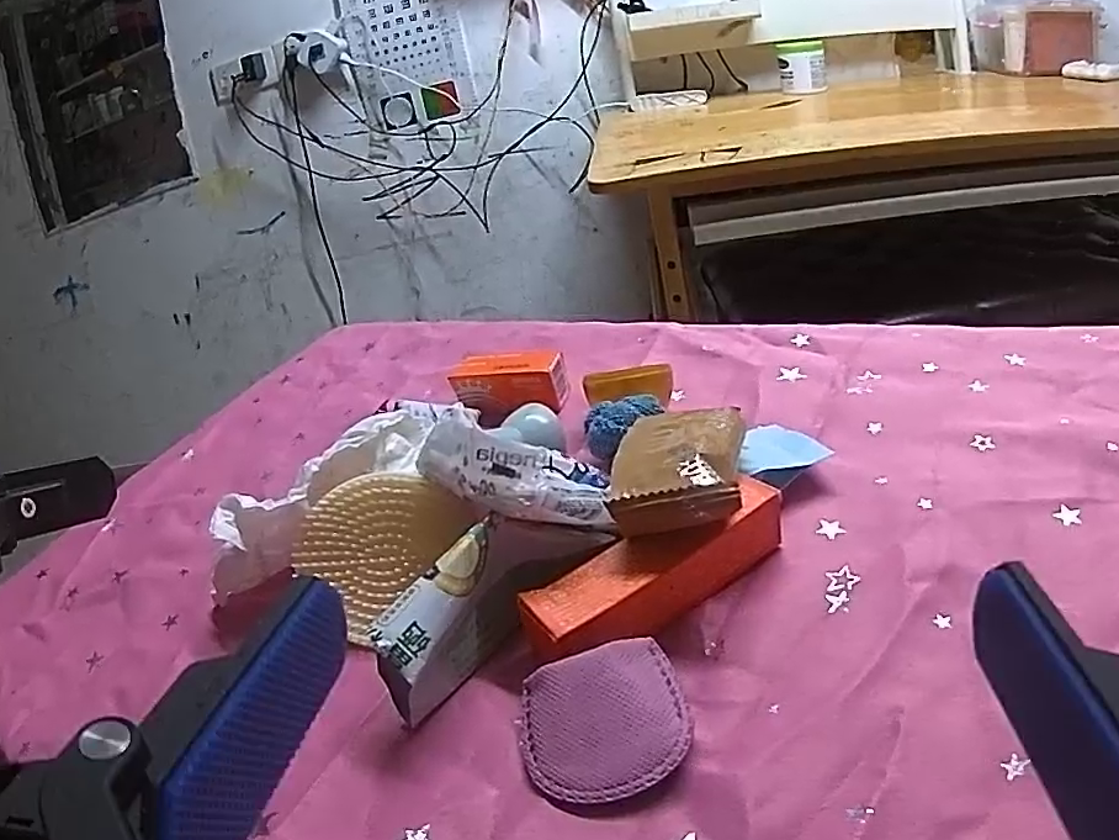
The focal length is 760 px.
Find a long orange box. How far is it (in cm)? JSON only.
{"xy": [638, 585], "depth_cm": 21.7}
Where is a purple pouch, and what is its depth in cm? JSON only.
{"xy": [604, 719], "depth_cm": 18.5}
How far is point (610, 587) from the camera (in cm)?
21.9
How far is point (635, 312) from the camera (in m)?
1.709
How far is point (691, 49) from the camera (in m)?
1.426
